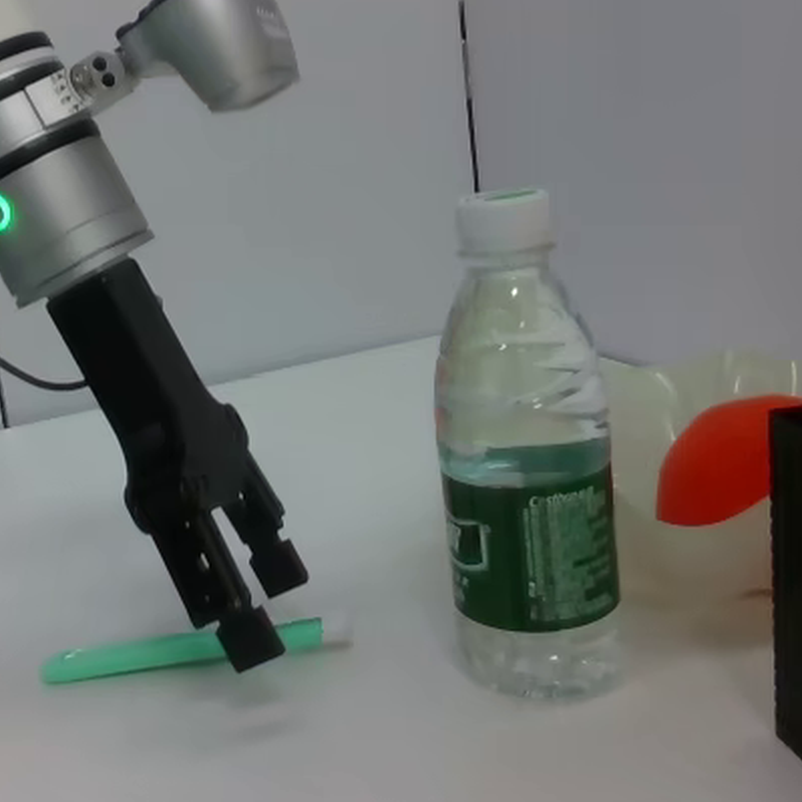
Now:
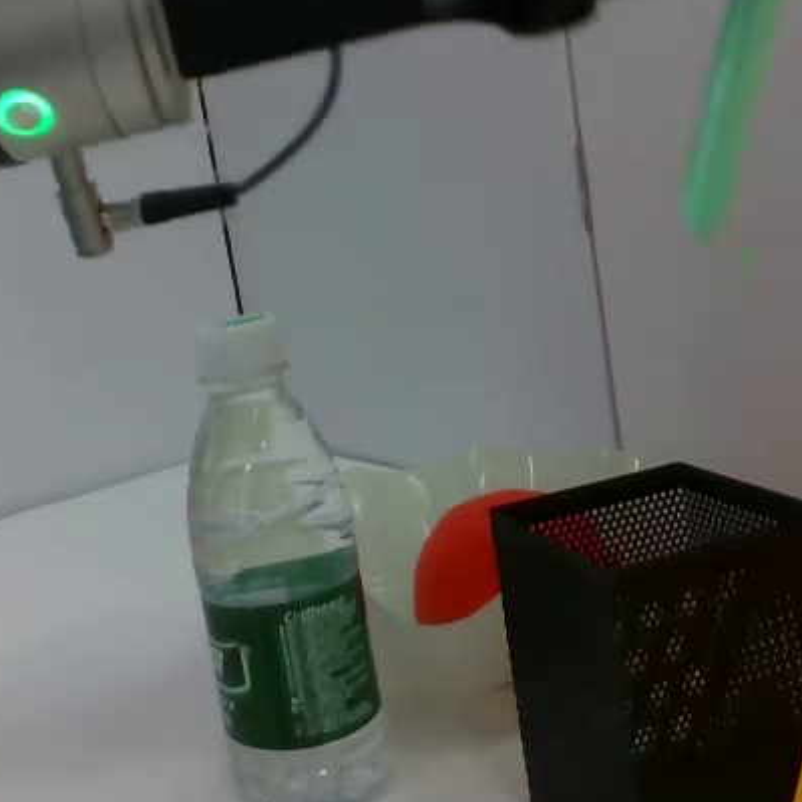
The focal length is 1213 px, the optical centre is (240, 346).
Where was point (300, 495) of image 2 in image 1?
[555, 380]
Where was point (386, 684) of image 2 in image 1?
[627, 579]
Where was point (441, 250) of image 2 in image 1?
[713, 136]
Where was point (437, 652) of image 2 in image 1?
[683, 553]
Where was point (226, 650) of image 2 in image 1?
[464, 527]
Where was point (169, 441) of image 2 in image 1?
[396, 320]
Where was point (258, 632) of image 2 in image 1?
[501, 513]
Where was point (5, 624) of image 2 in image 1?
hidden
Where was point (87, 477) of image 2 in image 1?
[311, 350]
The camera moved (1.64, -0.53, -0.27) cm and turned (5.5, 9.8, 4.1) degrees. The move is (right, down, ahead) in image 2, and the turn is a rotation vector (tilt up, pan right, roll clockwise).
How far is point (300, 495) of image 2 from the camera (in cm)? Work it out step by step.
Same point in image 1: (555, 380)
Lens distortion: small
Corrected for the turn = (555, 380) rotated by (-5.5, -9.8, -4.1) degrees = (348, 480)
Disparity in x = 348 − 300 = 48 px
Pixels from centre = 348 − 240 = 108 px
Depth = (focal length × move right − pixels from centre × move ahead) / disparity = (1213 × 1.64 − 108 × (-0.27)) / 48 = (1989.32 − (-29.16)) / 48 = 2018.48 / 48 = 42.1 cm
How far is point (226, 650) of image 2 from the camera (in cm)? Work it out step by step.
Same point in image 1: (464, 527)
Lens distortion: small
Corrected for the turn = (464, 527) rotated by (-5.5, -9.8, -4.1) degrees = (273, 635)
Disparity in x = 273 − 226 = 47 px
Pixels from centre = 273 − 240 = 33 px
Depth = (focal length × move right − pixels from centre × move ahead) / disparity = (1213 × 1.64 − 33 × (-0.27)) / 47 = (1989.32 − (-8.91)) / 47 = 1998.23 / 47 = 42.5 cm
